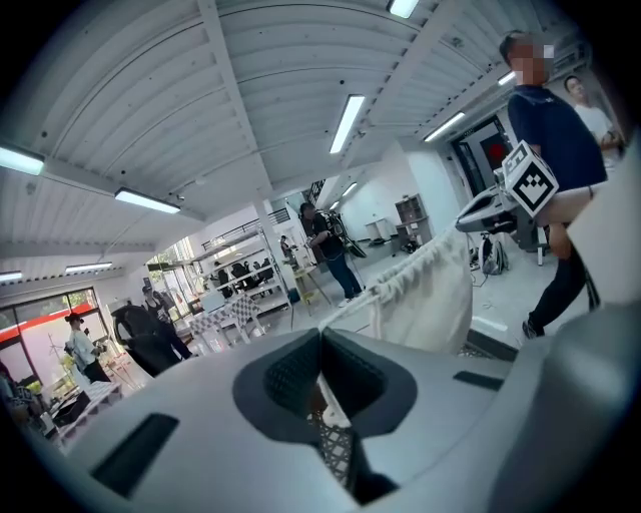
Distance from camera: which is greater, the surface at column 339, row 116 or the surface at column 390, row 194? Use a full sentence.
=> Out of the surface at column 339, row 116 and the surface at column 390, row 194, the one further from the camera is the surface at column 390, row 194.
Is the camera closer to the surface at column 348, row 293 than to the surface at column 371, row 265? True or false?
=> true
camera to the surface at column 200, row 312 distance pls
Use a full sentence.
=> The distance between the camera and the surface at column 200, row 312 comes out to 204 cm.
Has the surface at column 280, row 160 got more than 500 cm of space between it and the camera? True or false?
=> false
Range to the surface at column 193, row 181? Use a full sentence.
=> The surface at column 193, row 181 appears at a camera distance of 187 cm.
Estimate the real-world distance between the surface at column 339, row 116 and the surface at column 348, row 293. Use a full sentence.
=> Measured point to point, the surface at column 339, row 116 and the surface at column 348, row 293 are 295 cm apart.
